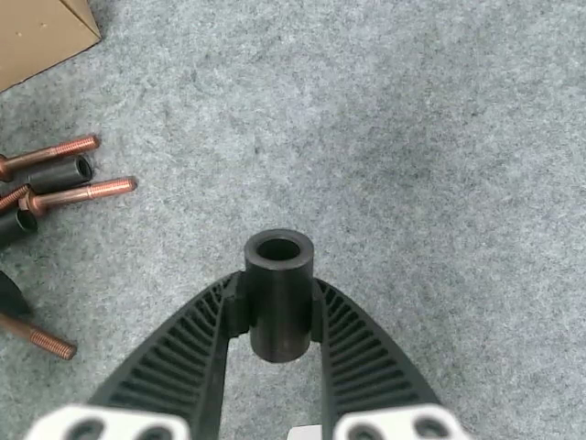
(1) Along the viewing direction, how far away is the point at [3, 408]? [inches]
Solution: About 11 inches from the camera.
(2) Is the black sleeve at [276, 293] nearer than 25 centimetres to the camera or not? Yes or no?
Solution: Yes.
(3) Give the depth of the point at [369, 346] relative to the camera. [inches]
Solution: Its depth is about 4 inches.
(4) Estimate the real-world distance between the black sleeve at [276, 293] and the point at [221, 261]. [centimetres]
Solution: 16 centimetres or so.
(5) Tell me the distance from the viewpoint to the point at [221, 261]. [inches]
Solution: I'd say 11 inches.
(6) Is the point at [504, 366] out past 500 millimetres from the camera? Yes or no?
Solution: No.
